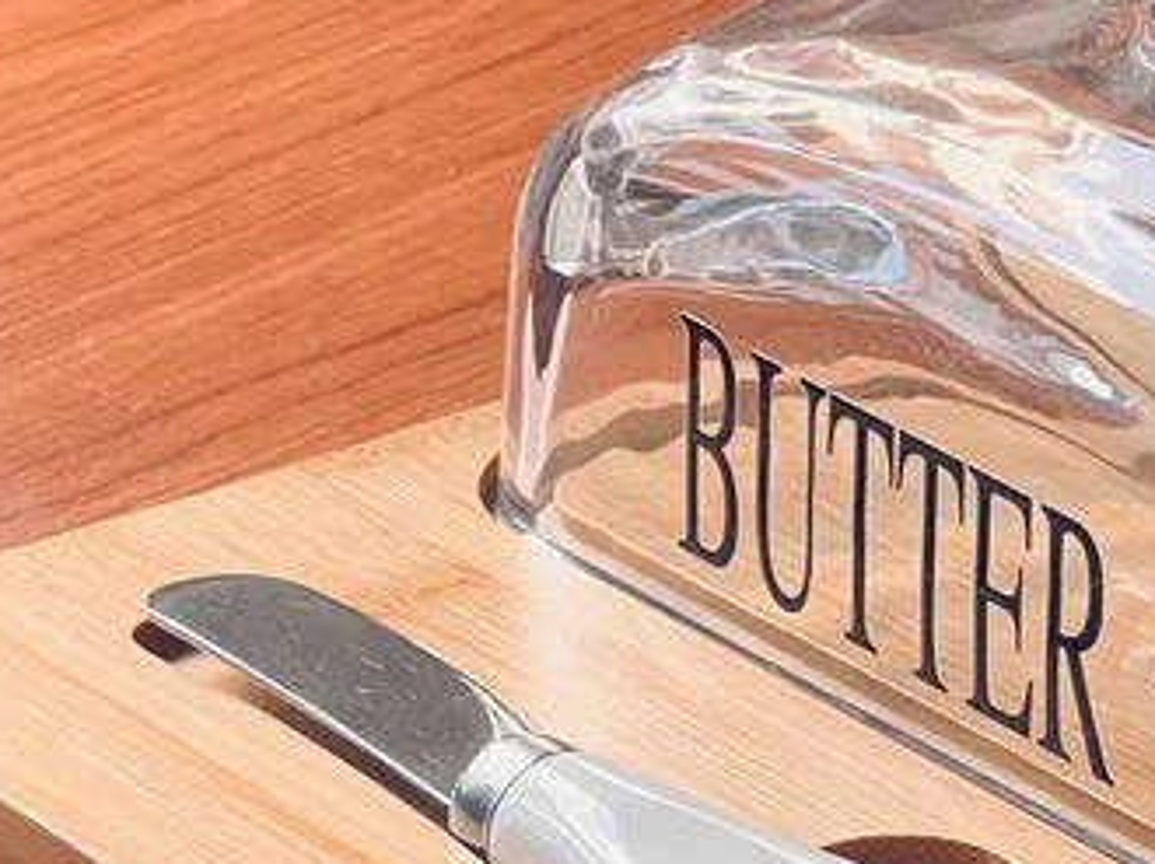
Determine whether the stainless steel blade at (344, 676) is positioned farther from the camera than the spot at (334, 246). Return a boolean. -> false
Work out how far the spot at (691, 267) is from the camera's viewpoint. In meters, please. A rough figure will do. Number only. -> 0.67
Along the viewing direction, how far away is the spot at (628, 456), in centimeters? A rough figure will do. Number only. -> 68
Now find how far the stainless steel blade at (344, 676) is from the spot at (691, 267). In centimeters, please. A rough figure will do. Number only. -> 6
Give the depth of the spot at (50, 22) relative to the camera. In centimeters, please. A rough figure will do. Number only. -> 88
